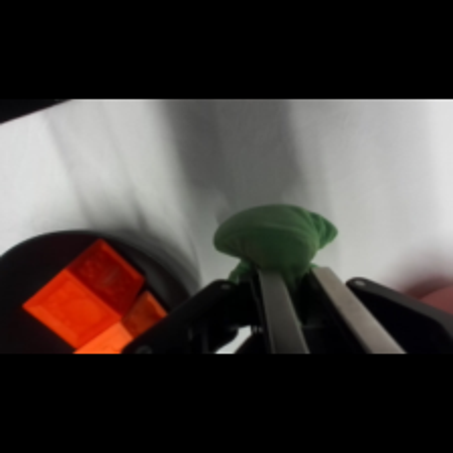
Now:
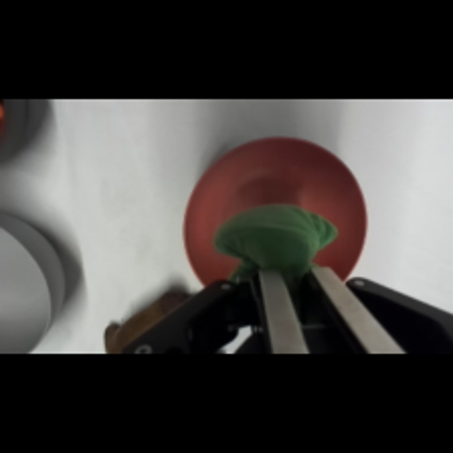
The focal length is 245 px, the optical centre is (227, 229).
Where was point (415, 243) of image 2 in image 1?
out of view
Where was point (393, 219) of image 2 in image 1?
out of view
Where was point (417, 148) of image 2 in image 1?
out of view
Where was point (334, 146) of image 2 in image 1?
out of view
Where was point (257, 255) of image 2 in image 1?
moved
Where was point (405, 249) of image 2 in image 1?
out of view
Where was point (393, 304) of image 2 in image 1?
on the gripper
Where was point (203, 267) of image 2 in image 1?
out of view
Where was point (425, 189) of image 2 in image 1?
out of view
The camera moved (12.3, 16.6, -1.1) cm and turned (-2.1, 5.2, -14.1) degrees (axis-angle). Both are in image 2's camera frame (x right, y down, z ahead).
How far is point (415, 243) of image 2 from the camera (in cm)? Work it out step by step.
Same point in image 1: out of view, so can't triangulate
Depth ≈ 29.7 cm
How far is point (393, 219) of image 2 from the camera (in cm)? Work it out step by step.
Same point in image 1: out of view, so can't triangulate
Depth ≈ 28.9 cm
